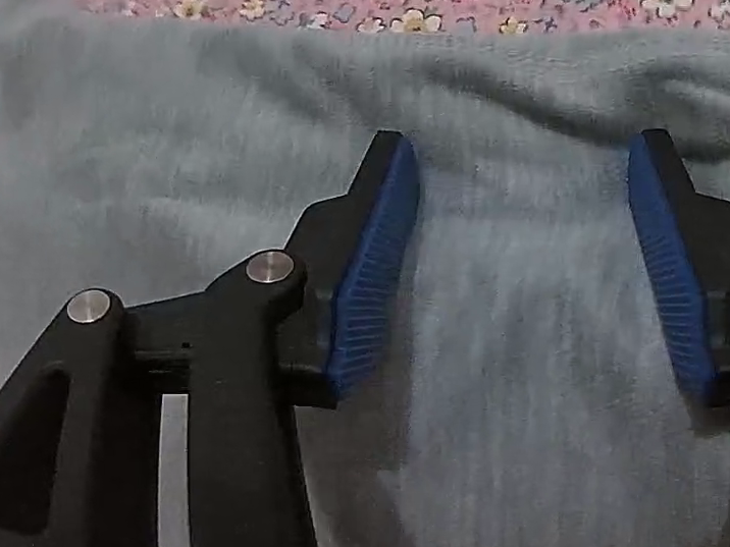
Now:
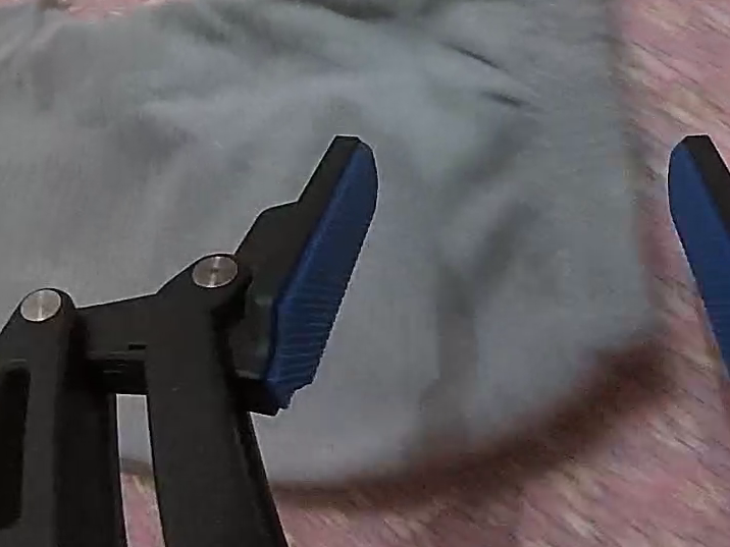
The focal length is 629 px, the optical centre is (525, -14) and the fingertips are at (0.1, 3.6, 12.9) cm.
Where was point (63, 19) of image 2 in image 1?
[54, 0]
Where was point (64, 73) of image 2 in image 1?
[44, 78]
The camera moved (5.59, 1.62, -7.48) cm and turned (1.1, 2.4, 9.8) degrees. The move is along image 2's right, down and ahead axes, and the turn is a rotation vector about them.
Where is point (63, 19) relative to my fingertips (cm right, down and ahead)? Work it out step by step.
Match in image 1: (54, 0)
Lens distortion: too large to triangulate
Estimated depth ~ 21.7 cm
Right of the camera ~ -19.9 cm
Down from the camera ~ 1.4 cm
From the fingertips = (right, down, depth) - fingertips = (-19.9, 1.4, 21.7) - (0.1, 3.6, 12.9) = (-20.0, -2.2, 8.8) cm
Between the fingers? no
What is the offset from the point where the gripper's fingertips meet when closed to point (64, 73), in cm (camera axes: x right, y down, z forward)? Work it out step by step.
Match in image 1: (44, 78)
Lens distortion: too large to triangulate
Estimated depth ~ 19.5 cm
Right of the camera ~ -18.0 cm
Down from the camera ~ 3.4 cm
From the fingertips = (right, down, depth) - fingertips = (-18.0, 3.4, 19.5) - (0.1, 3.6, 12.9) = (-18.1, -0.2, 6.6) cm
Between the fingers? no
